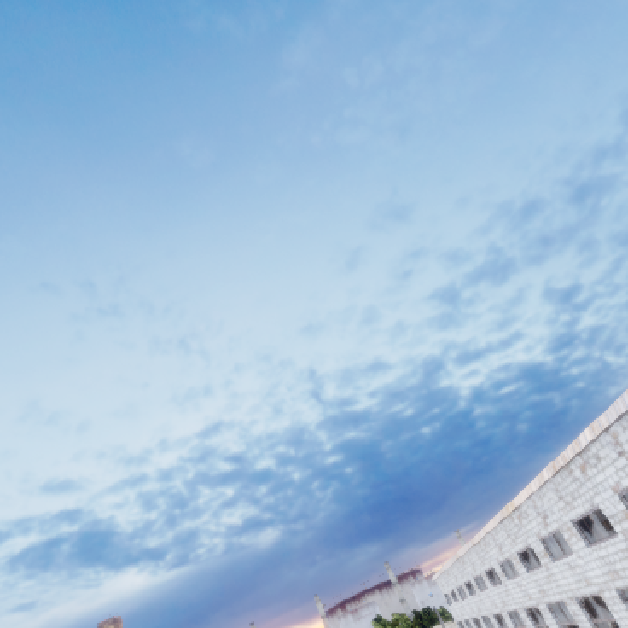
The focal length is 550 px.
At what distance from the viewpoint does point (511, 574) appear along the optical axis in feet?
108

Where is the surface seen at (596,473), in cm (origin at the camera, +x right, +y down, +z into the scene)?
(913, 521, 1810)

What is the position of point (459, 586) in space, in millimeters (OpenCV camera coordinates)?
(12335, 23268, 46918)

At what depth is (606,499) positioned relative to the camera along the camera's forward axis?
713 inches

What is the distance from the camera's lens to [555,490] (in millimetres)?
21518

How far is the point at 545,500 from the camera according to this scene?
22.8 meters

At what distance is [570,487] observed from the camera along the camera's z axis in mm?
20176

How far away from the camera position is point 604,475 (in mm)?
17632

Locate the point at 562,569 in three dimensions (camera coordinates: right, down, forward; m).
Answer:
(10.63, 11.02, 23.89)

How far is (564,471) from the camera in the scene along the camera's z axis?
20218 millimetres

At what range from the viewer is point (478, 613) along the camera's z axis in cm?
4350

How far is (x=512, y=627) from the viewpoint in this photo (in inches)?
1389

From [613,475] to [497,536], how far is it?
1577 centimetres
